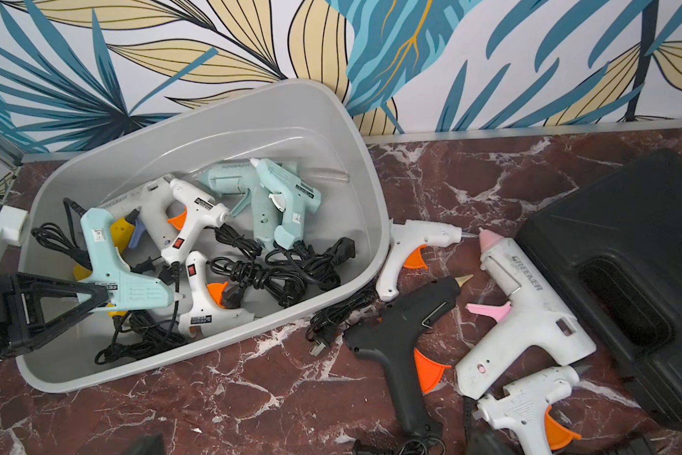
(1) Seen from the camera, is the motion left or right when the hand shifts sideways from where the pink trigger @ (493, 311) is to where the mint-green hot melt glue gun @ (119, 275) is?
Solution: left
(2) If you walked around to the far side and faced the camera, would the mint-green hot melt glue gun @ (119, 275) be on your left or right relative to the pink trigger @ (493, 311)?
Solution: right
